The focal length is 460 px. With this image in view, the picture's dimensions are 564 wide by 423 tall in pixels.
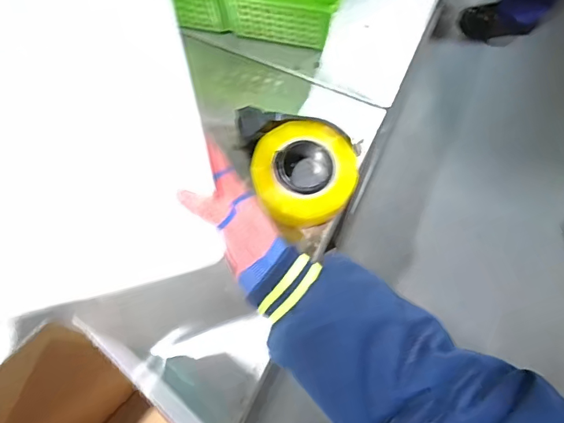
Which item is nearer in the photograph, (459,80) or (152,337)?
(152,337)

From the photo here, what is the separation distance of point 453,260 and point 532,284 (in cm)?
22.1

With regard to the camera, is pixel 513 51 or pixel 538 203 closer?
pixel 538 203

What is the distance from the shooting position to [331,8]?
61.4 centimetres

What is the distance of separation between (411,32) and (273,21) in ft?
0.747

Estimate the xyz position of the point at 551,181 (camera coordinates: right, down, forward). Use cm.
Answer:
(77.5, -8.7, 132.3)

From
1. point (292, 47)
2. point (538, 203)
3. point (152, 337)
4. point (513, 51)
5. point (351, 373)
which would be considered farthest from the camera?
point (513, 51)

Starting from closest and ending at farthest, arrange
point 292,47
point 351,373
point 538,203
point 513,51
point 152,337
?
point 351,373 < point 152,337 < point 292,47 < point 538,203 < point 513,51

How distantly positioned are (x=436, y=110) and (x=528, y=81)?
0.284 m

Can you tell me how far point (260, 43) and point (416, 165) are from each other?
0.910 metres

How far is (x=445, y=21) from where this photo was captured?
1608 mm

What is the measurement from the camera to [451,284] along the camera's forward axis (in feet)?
4.637

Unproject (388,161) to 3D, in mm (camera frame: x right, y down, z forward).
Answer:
(322, -152, 1397)

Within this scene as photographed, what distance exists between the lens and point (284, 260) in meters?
0.362

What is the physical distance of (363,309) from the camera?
13.43 inches

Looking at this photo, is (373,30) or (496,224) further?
(496,224)

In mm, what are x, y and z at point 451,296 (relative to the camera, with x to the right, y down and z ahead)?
(520, 260, 1412)

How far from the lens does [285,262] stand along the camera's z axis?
36.2 cm

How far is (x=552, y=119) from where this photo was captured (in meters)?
1.368

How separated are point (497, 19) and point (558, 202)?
2.123ft

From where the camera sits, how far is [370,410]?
12.94 inches

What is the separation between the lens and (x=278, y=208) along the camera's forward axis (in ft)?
1.910

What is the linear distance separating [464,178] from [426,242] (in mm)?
233
